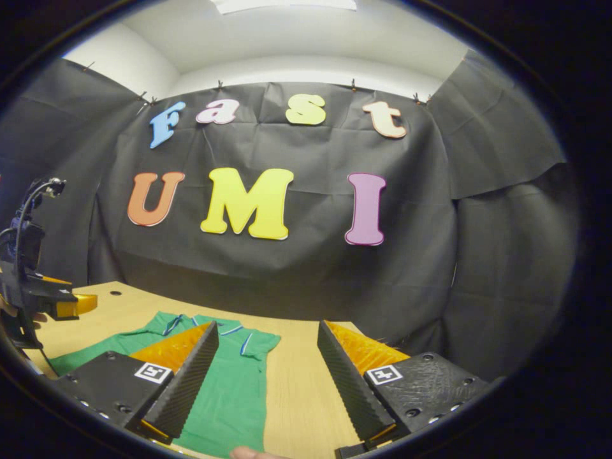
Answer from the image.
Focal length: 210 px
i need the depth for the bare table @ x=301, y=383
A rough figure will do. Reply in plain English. The bare table @ x=301, y=383 has a depth from the camera of 34 cm.
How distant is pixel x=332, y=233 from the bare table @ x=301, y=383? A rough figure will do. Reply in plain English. Pixel x=332, y=233 lies at a distance from the bare table @ x=301, y=383 of about 56 cm.
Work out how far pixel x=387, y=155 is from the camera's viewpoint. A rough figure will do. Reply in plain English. The camera sees pixel x=387, y=155 at a depth of 79 cm.
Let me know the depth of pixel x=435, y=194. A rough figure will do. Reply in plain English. The image puts pixel x=435, y=194 at a depth of 77 cm.
